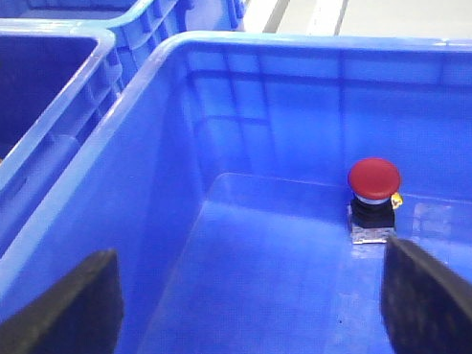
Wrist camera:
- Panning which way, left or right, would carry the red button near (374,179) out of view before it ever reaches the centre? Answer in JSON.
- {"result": "left"}
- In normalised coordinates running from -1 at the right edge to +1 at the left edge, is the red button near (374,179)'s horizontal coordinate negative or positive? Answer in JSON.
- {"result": "negative"}
